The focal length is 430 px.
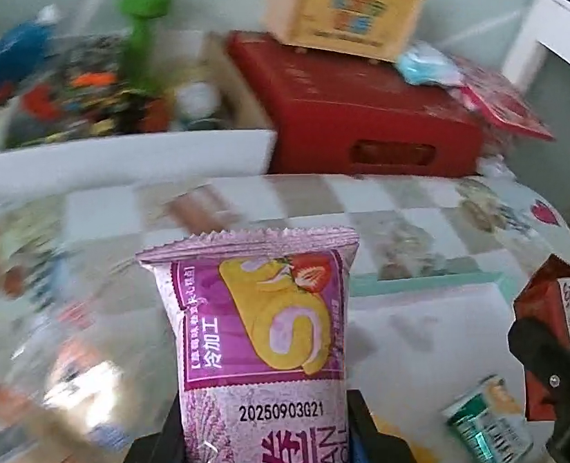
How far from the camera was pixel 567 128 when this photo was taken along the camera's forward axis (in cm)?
103.3

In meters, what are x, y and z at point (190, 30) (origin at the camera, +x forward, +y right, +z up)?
(0.590, -0.139, 0.314)

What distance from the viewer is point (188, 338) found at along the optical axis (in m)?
0.096

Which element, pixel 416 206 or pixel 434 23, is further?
pixel 434 23

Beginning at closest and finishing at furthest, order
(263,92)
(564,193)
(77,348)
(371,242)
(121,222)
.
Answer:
(77,348) < (121,222) < (371,242) < (263,92) < (564,193)

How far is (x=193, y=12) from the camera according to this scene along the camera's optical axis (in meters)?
0.572

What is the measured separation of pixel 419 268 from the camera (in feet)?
1.225

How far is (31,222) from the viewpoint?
0.962ft

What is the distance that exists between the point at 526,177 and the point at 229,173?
3.469 feet

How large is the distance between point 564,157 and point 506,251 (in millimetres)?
996

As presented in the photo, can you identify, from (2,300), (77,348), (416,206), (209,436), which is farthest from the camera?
(416,206)

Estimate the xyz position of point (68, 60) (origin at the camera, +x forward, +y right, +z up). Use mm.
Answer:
(494, -289, 245)

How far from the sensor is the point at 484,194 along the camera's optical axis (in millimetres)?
496

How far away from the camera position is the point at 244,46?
22.18 inches

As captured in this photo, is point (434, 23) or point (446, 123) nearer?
point (446, 123)

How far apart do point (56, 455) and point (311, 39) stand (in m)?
0.577

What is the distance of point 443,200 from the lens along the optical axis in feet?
1.505

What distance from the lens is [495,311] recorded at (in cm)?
35.5

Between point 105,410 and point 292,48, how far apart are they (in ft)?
1.822

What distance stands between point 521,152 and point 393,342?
97.9 centimetres

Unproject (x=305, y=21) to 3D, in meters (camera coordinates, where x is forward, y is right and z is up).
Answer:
(0.544, 0.030, 0.297)

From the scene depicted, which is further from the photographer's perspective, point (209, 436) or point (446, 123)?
point (446, 123)

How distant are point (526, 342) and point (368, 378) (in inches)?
5.47
